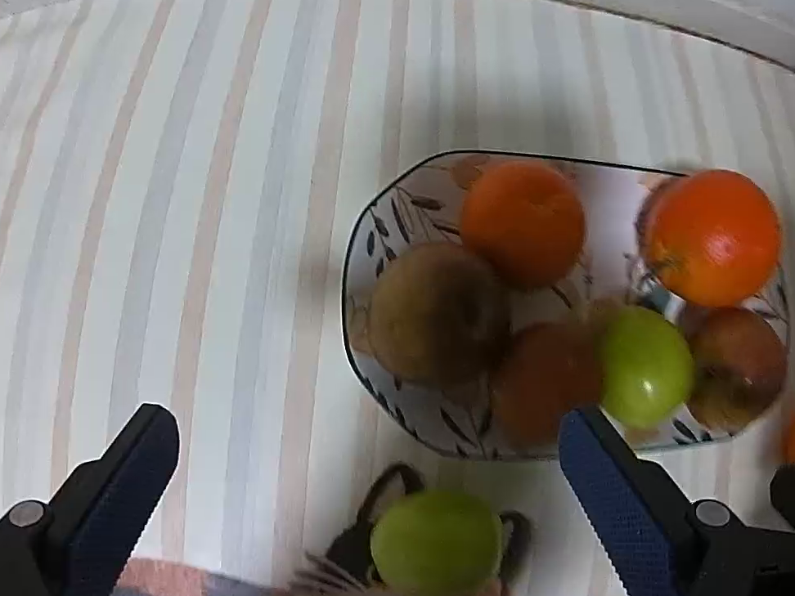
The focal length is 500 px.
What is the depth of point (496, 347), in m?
0.208
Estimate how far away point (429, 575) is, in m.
0.186
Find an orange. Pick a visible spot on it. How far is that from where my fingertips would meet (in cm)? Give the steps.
Where the fingertips would meet: at (365, 396), depth ≈ 13.1 cm
Orange: at (523, 217), depth ≈ 21.8 cm
Forward = object depth - fingertip depth = 21.8 - 13.1 = 8.7 cm
Right of the fingertips ≈ 7.1 cm
Down from the fingertips ≈ -5.6 cm
Distance = √(forward² + right² + down²) = √(8.7² + 7.1² + (-5.6)²) = 12.5 cm
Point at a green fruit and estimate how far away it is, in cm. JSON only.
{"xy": [437, 546], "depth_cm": 18.8}
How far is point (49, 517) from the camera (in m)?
0.065
